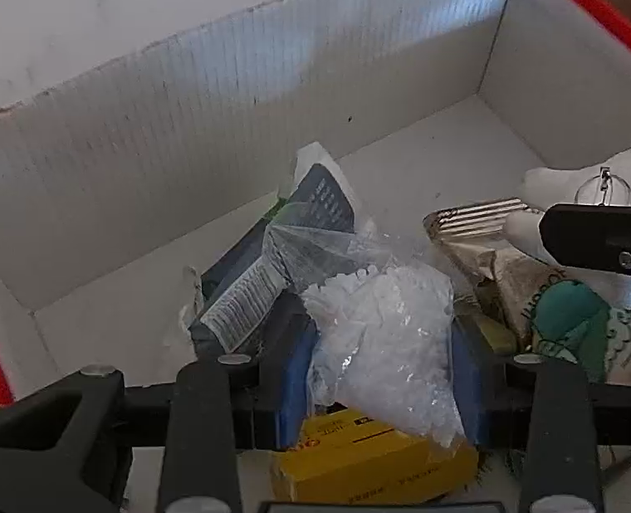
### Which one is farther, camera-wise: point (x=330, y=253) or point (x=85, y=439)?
Point (x=330, y=253)

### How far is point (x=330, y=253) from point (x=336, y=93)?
4.8 inches

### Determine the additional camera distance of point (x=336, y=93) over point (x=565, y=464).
8.1 inches

